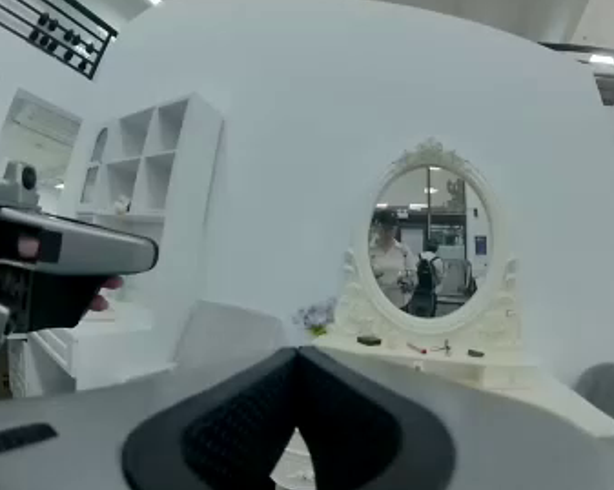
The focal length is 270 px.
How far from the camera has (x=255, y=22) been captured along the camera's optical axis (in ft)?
5.031

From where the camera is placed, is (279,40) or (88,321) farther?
(279,40)

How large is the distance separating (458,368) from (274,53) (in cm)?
177.6

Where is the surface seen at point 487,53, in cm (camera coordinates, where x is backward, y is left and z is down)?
(-95.2, -83.0, -83.8)

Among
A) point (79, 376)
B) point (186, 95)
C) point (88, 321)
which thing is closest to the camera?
point (79, 376)

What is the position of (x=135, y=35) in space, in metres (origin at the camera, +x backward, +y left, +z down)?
(-2.286, 1.947, -2.356)

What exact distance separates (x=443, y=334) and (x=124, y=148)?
6.574 feet

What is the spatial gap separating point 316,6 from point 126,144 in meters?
1.525

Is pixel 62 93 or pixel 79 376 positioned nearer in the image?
pixel 79 376

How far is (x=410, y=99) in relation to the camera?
1057 millimetres

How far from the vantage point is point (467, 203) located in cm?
95.1

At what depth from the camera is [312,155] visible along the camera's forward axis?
121.2 centimetres

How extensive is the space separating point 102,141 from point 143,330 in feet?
4.780

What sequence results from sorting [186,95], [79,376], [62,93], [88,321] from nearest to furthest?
[79,376] < [88,321] < [186,95] < [62,93]

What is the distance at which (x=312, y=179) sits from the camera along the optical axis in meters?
1.196

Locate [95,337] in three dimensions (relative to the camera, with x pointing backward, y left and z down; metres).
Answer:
(-0.865, 0.787, 0.368)

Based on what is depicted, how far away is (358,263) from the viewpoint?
40.50 inches

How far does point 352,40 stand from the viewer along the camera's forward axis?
1.215 meters

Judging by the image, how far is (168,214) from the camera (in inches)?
46.09

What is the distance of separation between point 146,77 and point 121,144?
94.4 centimetres

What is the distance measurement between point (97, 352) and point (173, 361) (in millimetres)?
392

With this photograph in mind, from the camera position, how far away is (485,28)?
3.183ft

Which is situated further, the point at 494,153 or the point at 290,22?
the point at 290,22
